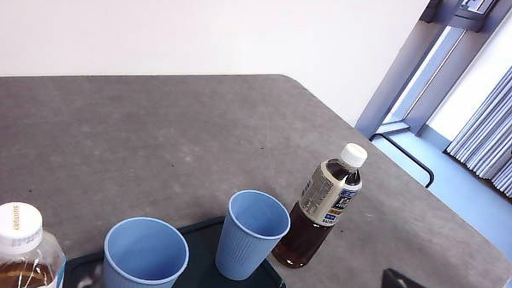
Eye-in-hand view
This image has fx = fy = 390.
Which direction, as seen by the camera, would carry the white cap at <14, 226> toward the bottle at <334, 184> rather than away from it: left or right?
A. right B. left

A

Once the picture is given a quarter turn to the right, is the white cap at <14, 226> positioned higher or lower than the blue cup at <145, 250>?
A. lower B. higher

B

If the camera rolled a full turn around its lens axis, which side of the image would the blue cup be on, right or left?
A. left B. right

A

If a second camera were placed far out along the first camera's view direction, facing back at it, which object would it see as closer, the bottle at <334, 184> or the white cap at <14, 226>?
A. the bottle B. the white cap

A

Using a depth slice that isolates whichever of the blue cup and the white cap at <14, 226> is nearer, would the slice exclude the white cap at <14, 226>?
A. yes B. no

B

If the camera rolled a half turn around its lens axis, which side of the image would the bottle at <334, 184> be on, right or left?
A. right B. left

B

